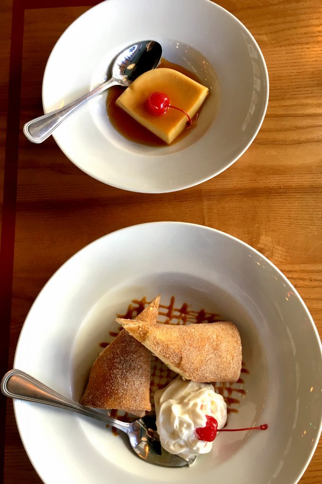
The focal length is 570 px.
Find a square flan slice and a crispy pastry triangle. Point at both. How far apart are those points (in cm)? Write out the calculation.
Square flan slice: pixel (176, 96), depth ≈ 56.6 cm
Crispy pastry triangle: pixel (193, 347), depth ≈ 50.6 cm
Gap in the image plane ≈ 23.8 cm
Depth gap = 56.6 - 50.6 = 6.0 cm
Straight-line distance = √(gap in the image plane² + depth gap²) = √(23.8² + 6.0²) = 24.5 cm
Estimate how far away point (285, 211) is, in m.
0.549
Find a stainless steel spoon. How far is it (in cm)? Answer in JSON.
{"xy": [119, 77], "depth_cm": 57.1}
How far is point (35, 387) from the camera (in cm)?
47.1
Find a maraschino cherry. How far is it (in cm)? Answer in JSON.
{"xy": [214, 426], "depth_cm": 48.6}
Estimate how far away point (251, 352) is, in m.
0.521
